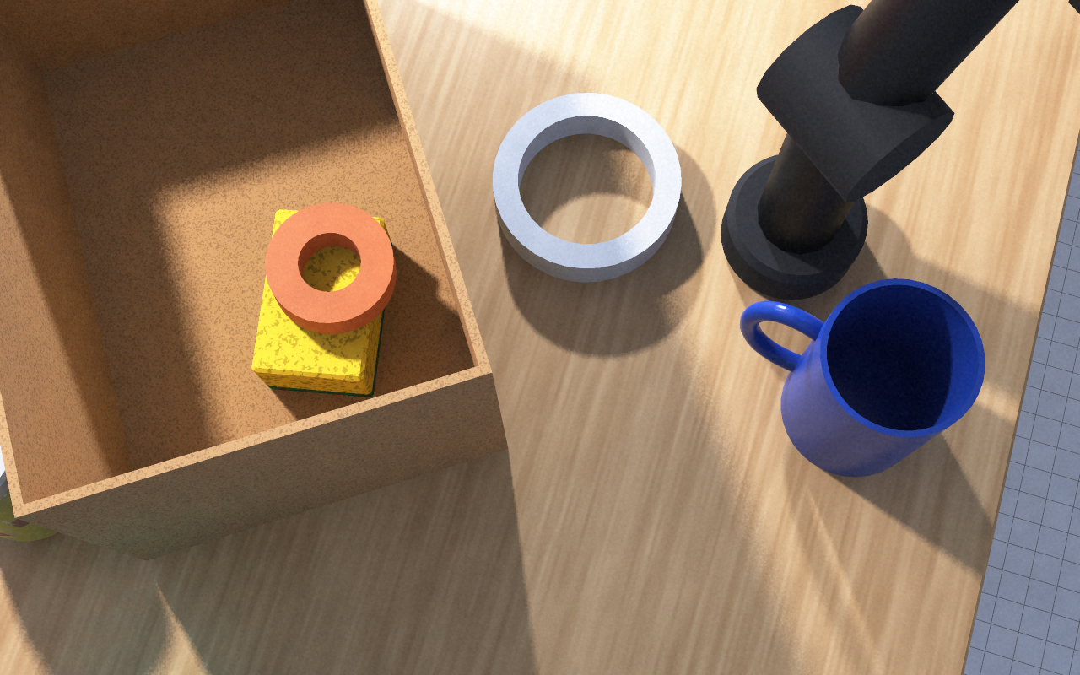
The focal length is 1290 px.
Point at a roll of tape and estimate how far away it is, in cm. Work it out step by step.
Location: (317, 236)
Endpoints: (302, 209), (361, 326)
Span in the image = √((361 - 302)² + (326 - 209)²) = 131 px
Real span ≈ 6.9 cm
Depth = focal length × real span / span in the image = 1290 × 6.9 / 131 = 67.9 cm
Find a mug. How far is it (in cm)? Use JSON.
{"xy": [878, 370], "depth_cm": 69.8}
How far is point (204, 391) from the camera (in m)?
0.702
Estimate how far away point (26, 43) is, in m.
0.725
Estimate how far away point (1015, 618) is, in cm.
150.8
